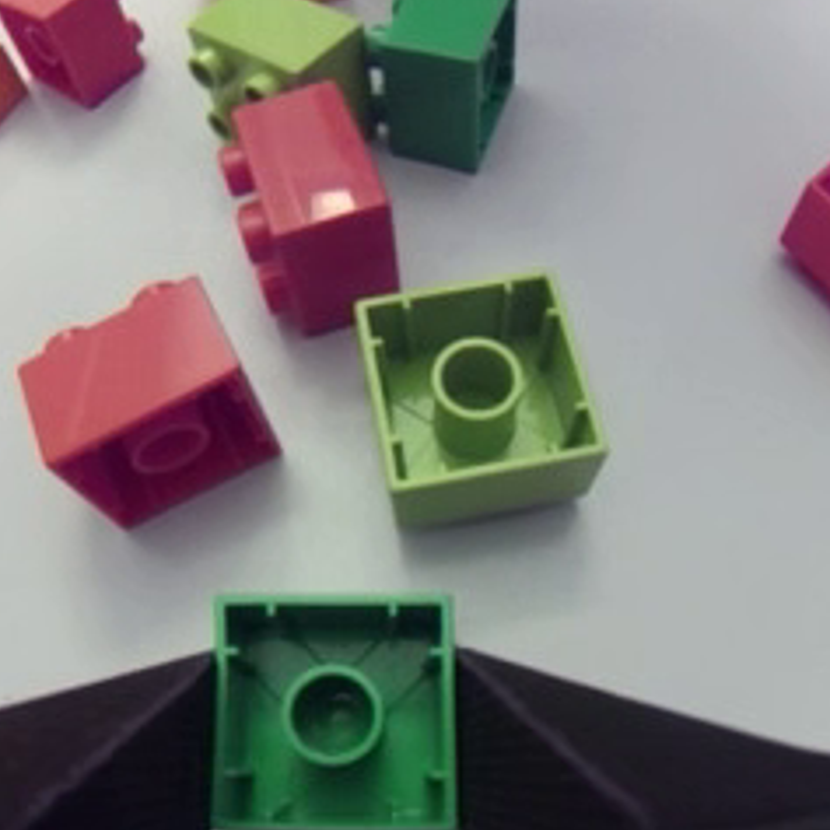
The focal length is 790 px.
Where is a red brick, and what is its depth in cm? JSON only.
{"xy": [148, 400], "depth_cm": 10.8}
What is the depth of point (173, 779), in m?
0.077
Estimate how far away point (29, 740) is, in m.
0.061
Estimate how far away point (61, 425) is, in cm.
10.9
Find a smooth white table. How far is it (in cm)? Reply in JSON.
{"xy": [751, 520], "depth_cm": 12.1}
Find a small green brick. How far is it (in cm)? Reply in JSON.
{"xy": [334, 723], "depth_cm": 10.1}
